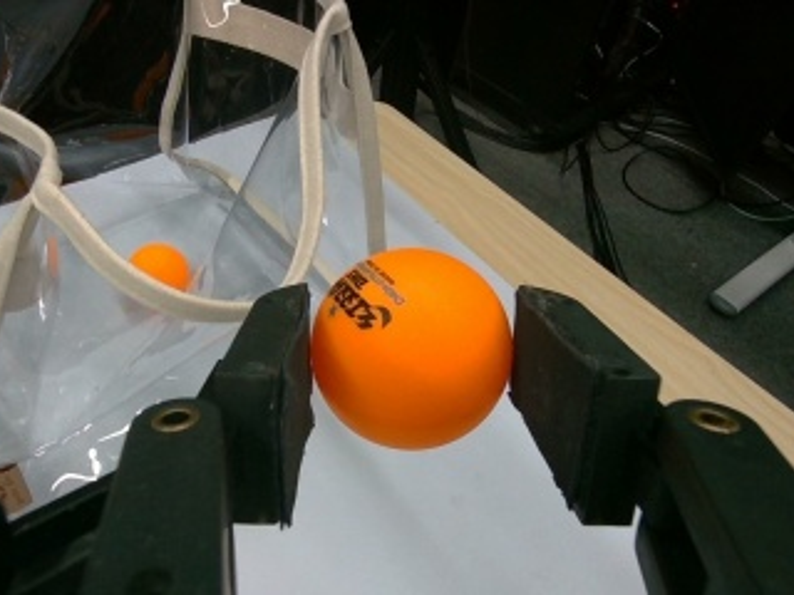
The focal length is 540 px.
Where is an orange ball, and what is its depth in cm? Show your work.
Pixel: (155, 259)
Edge pixels: (137, 249), (193, 277)
Size in pixels = √((193 - 137)² + (277 - 249)²) = 63 px
Actual size ≈ 4.0 cm
Depth = focal length × actual size / size in pixels = 540 × 4.0 / 63 = 34.3 cm
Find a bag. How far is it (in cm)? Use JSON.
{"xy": [58, 340], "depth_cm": 34.7}
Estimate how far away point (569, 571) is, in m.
0.279
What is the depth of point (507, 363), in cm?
9.6
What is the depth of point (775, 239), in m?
1.417
